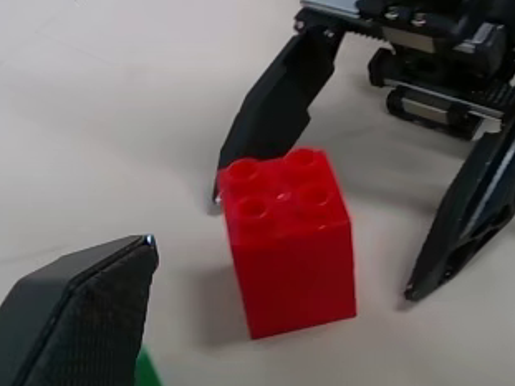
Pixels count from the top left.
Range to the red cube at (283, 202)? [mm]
161 millimetres.

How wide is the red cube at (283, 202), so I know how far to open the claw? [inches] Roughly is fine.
1 inch.

